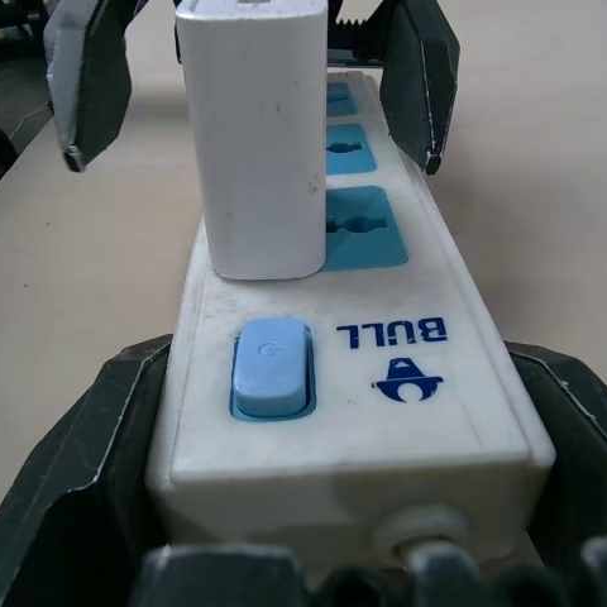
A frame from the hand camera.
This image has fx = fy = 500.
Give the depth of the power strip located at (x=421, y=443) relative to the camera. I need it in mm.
66

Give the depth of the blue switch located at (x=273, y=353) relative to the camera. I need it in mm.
74

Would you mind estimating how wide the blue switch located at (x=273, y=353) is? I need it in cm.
1.1

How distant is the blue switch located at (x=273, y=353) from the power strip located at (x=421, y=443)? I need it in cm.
2.4

